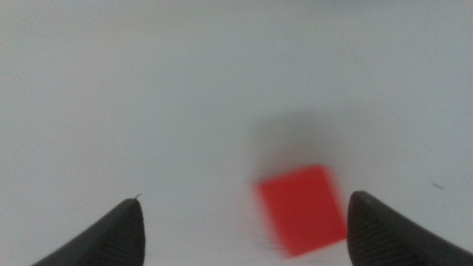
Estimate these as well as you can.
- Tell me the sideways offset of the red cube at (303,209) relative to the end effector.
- Roughly 4.3 cm right for the red cube at (303,209).
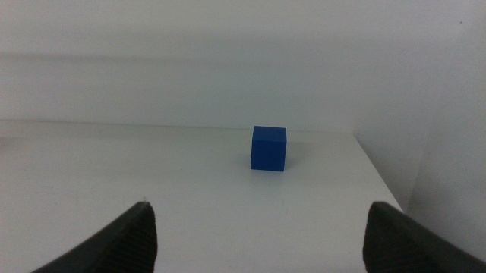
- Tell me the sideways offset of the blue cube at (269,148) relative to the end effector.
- Roughly 3.2 cm right for the blue cube at (269,148).
